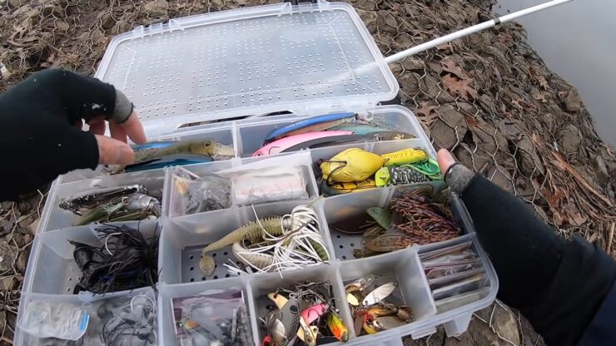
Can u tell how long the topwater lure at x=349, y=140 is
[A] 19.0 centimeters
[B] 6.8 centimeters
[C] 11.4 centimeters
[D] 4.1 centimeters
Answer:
C
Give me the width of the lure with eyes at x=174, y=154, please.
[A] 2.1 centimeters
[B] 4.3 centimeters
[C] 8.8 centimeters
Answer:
A
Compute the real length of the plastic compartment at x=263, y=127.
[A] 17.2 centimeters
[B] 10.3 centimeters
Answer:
A
